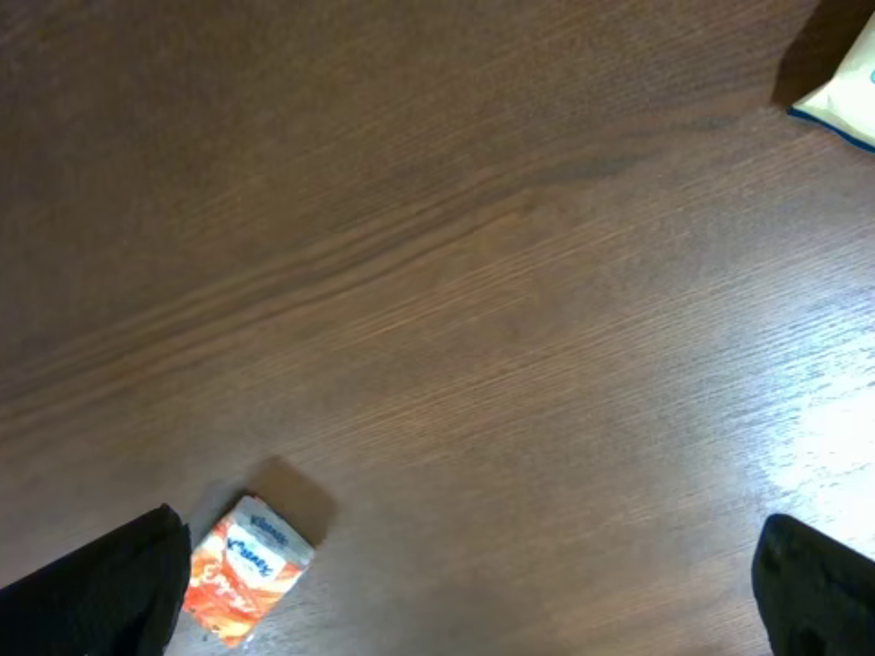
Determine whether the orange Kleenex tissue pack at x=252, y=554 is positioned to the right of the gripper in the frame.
No
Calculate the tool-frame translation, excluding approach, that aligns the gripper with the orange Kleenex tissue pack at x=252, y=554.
0.124 m to the left; 0.185 m down
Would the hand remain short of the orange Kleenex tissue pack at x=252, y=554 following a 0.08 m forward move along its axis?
Yes
